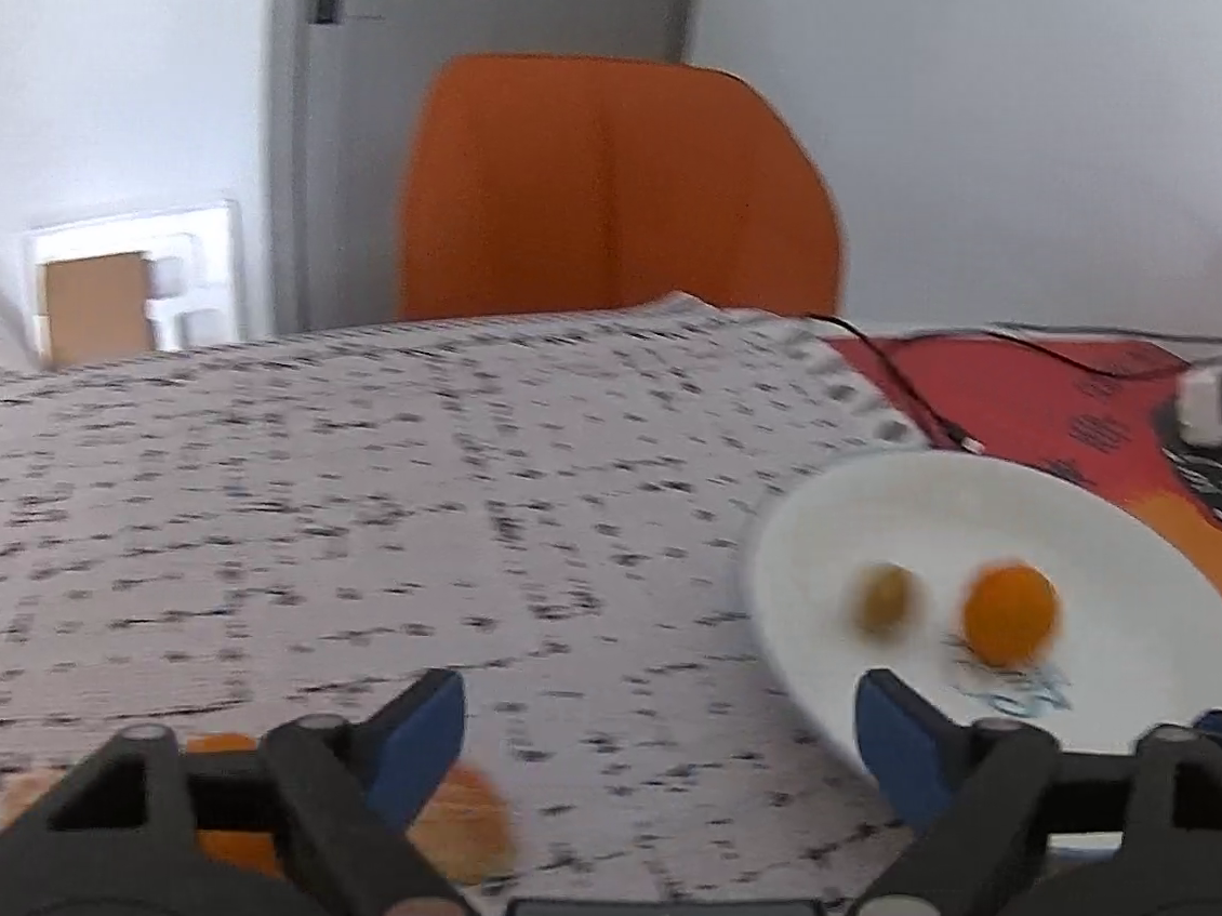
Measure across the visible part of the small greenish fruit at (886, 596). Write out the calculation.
Actual size ≈ 2.7 cm
Edge pixels: (871, 639), (897, 567)
Size in the image = √((897 - 871)² + (639 - 567)²) = 77 px
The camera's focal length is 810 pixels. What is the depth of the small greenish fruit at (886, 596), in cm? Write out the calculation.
Depth = focal length × actual size / size in the image = 810 × 2.7 / 77 = 28.4 cm
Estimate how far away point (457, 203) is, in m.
0.629
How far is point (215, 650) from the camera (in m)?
0.240
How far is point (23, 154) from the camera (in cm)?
108.8
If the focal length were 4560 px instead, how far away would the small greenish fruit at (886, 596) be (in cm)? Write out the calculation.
Depth = focal length × actual size / size in the image = 4560 × 2.7 / 77 = 159.9 cm
